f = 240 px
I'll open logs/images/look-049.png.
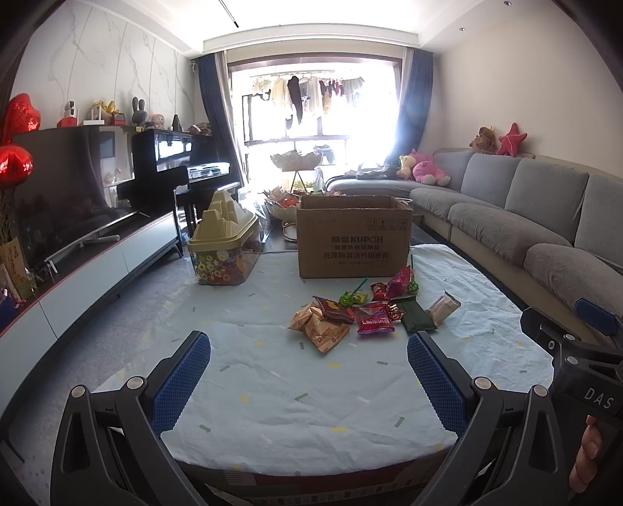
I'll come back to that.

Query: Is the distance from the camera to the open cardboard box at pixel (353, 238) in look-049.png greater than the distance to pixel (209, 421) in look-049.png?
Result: Yes.
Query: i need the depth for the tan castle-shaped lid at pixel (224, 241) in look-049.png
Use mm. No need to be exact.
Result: 452
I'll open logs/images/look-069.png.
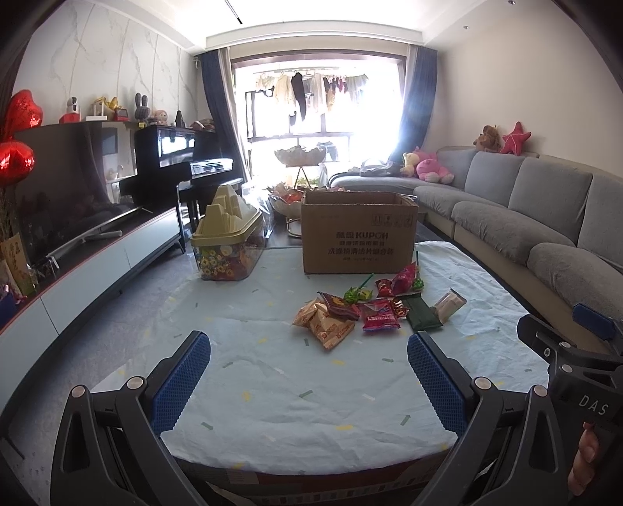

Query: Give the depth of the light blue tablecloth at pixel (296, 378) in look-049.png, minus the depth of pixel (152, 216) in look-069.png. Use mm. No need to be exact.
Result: -1138
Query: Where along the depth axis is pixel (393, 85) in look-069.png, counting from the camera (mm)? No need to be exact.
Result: 2712
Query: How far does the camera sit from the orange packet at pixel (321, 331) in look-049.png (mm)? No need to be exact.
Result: 315
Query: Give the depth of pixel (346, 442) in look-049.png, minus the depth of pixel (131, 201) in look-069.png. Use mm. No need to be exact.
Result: -1358
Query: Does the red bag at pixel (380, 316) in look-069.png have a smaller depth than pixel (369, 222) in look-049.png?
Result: Yes.
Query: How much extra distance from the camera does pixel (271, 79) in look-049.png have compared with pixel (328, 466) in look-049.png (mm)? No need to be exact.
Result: 2624
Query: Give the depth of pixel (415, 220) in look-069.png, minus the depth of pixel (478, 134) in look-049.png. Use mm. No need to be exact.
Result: -1351
